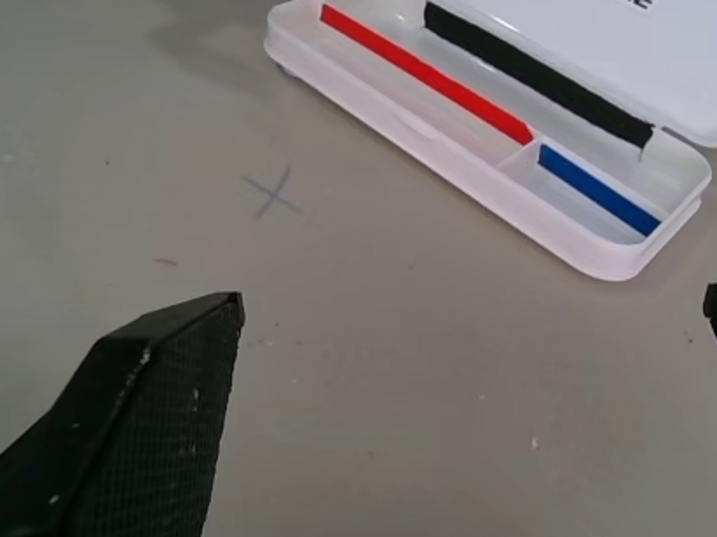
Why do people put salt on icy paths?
Salt lowers the freezing point of water, which helps the ice melt.
The point at column 198, row 358 or the point at column 653, row 262: which one is farther away from the camera?
the point at column 653, row 262
farther from camera: the point at column 395, row 20 or the point at column 599, row 279?
It's the point at column 395, row 20.
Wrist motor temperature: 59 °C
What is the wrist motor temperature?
59 °C.
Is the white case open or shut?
Open.
How far away does the case at pixel column 555, row 82 sit from the point where this was shot? [cm]
The case at pixel column 555, row 82 sits about 29.2 cm away.
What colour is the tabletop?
The tabletop is a dull grey.
camera distance: the point at column 381, row 231 less than the point at column 594, row 103? (yes/no)
Yes
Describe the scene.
A white plastic case with compartments lies at the top right of a worn grey surface, with red, black and blue strips along its compartments. A faint cross and a few specks mark the surface. Dark gripper fingers show at the left and right edges.
